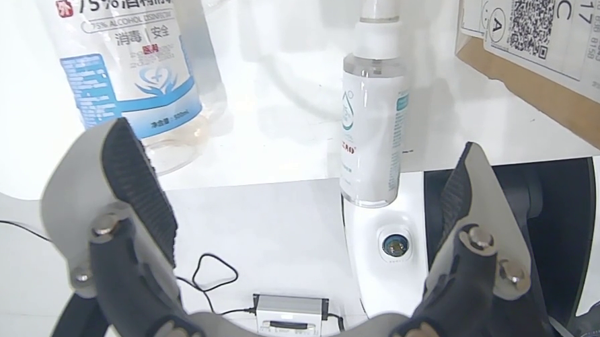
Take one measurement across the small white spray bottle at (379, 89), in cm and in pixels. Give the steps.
Real span ≈ 3.6 cm
Endpoints: (343, 88), (407, 90)
Apparent span = √((407 − 343)² + (90 − 88)²) = 64 px
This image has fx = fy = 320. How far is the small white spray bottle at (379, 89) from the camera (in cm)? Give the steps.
Depth = focal length × real span ÷ apparent span = 320 × 3.6 ÷ 64 = 18.0 cm
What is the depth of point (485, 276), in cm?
7.2
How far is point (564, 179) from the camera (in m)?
0.584
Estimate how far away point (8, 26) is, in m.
0.208
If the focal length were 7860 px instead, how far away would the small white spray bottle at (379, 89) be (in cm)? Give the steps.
Depth = focal length × real span ÷ apparent span = 7860 × 3.6 ÷ 64 = 442.1 cm
